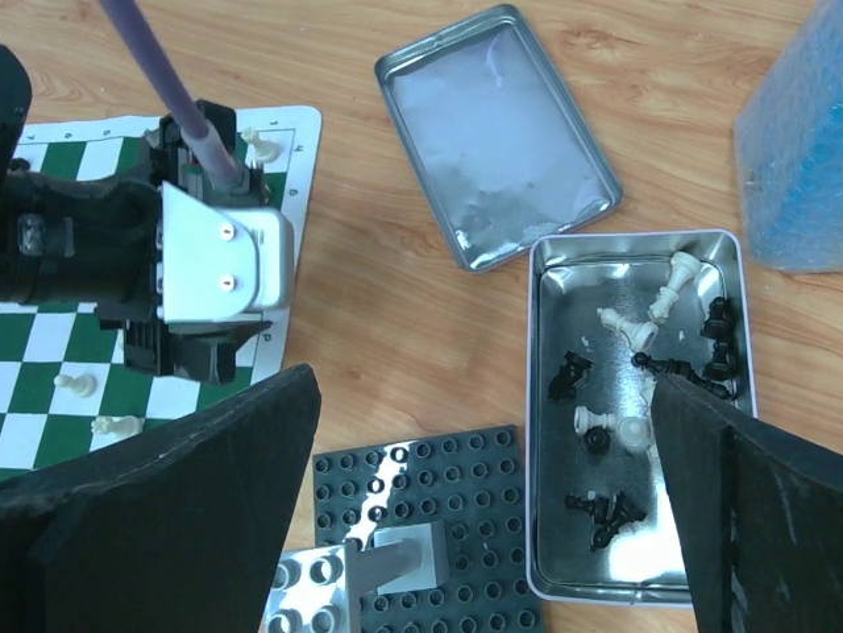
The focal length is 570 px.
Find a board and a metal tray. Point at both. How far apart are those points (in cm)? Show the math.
Board: at (20, 343), depth ~ 41.2 cm
Metal tray: at (516, 177), depth ~ 39.1 cm
Gap in the image plane ~ 38.3 cm
Depth gap = 41.2 - 39.1 = 2.1 cm
Straight-line distance = sqrt(gap in the image plane**2 + depth gap**2) = sqrt(38.3**2 + 2.1**2) = 38.4 cm
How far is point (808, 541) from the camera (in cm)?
7.2
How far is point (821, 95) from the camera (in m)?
0.247
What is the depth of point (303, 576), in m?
0.201
